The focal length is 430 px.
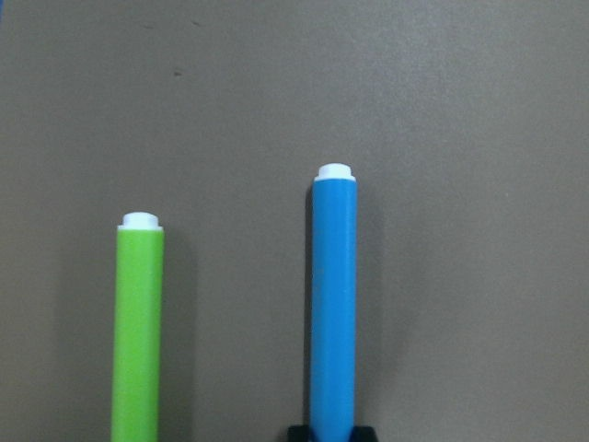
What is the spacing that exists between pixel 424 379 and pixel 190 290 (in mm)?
93

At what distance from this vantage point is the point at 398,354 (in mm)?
160

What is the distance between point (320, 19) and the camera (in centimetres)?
16.7

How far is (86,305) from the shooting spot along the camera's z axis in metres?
0.156

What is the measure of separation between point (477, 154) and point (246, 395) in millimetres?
127

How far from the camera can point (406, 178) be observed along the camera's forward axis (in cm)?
16.4

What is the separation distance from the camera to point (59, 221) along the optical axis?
15.8cm

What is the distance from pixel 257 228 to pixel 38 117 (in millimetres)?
93

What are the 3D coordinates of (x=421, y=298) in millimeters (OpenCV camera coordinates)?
(48, 30, 161)

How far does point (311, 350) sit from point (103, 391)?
7.7cm

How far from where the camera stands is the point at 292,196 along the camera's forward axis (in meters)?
0.162

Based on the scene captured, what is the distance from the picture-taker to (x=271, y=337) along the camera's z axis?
0.158 m

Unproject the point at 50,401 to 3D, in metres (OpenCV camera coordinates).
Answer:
(-0.088, 0.065, 0.153)

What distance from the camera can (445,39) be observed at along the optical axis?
0.169 meters

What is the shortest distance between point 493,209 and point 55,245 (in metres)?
0.166

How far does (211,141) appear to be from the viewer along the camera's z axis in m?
0.163

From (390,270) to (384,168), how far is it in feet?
0.127

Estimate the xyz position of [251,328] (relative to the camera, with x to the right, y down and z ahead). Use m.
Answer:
(-0.015, 0.040, 0.158)
